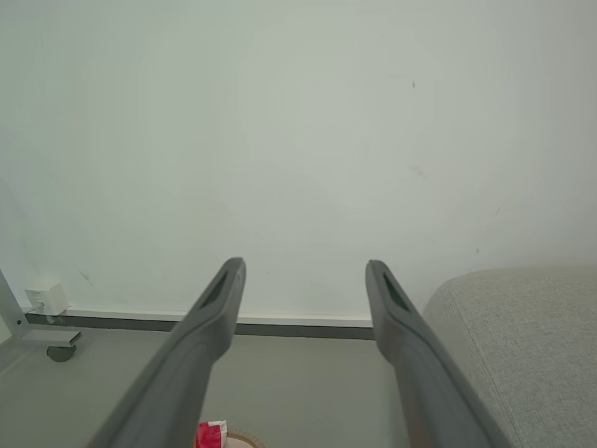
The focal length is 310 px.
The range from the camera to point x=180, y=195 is 0.719 meters.
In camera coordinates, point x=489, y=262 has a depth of 0.640 meters.
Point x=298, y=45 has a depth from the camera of 0.570 meters.
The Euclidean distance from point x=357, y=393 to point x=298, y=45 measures 0.708 meters.
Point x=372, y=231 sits 0.669 meters from the camera.
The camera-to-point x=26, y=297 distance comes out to 0.905 meters.
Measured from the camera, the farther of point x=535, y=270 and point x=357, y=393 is point x=357, y=393.
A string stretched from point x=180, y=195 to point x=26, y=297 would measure 0.657 meters.
